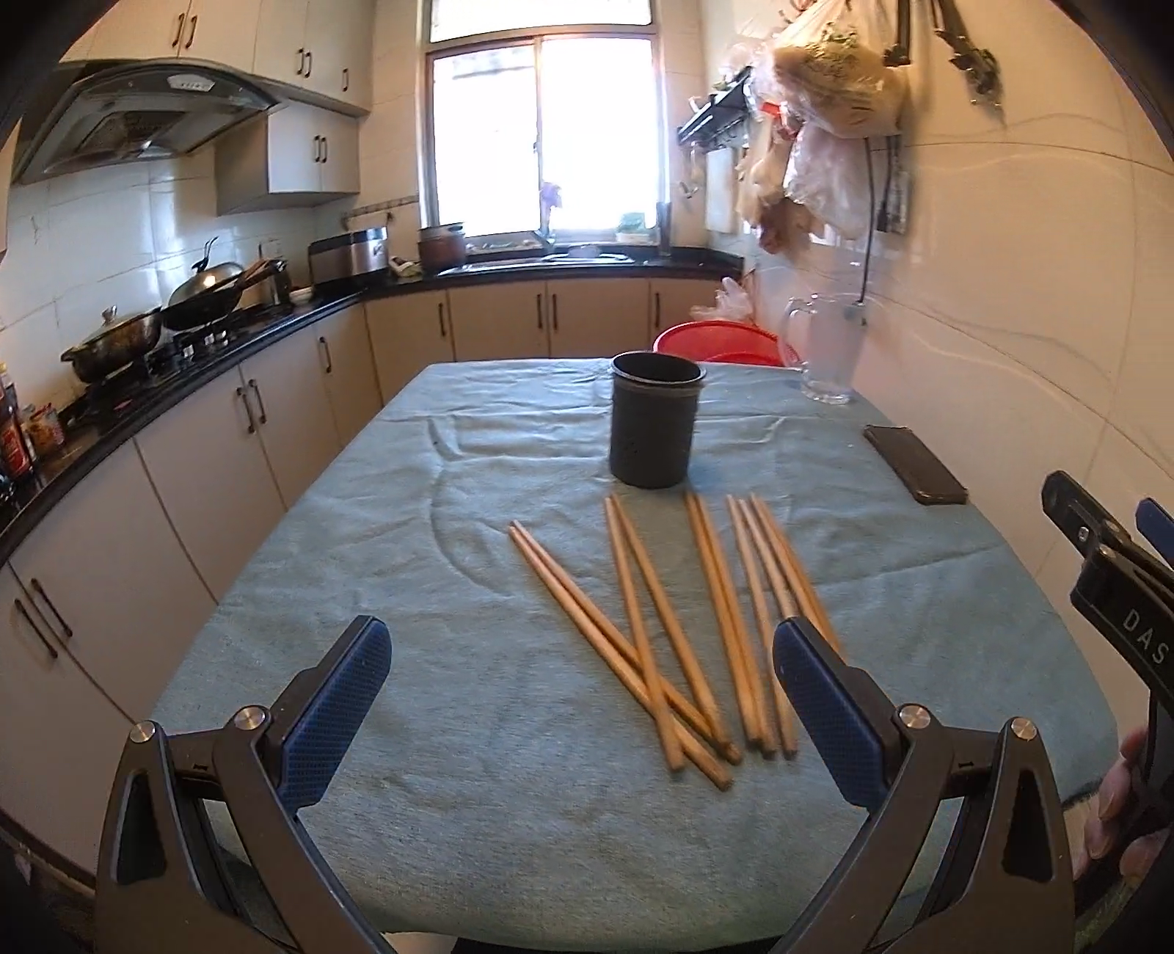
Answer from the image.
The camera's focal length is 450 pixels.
Input: Checking: how far is the black phone from my camera right now? Report lengths in cm. Leave out the unit.
Output: 38.4
Input: How about the dark cylindrical holder, does it exceed 12 cm across? Return a boolean.
Output: false
Input: What's your best estimate of how long the dark cylindrical holder is? Report lengths in cm. Leave out the unit.
Output: 12.4
